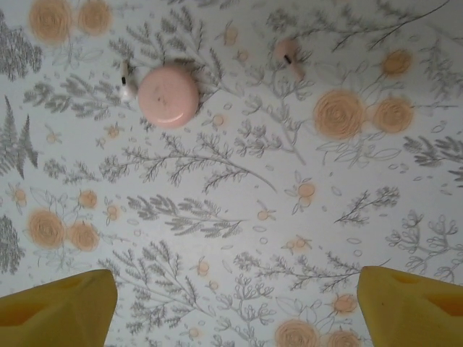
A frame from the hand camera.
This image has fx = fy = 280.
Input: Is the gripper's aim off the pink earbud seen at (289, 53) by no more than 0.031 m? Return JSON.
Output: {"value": false}
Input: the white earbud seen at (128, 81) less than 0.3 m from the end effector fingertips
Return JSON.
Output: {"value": true}
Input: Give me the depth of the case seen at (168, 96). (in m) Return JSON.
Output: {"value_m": 0.219}
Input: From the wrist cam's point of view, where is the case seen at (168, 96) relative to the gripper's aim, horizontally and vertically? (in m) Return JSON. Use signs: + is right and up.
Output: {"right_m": -0.051, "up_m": 0.033}
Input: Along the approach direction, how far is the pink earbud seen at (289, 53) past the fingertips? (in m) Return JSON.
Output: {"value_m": 0.170}
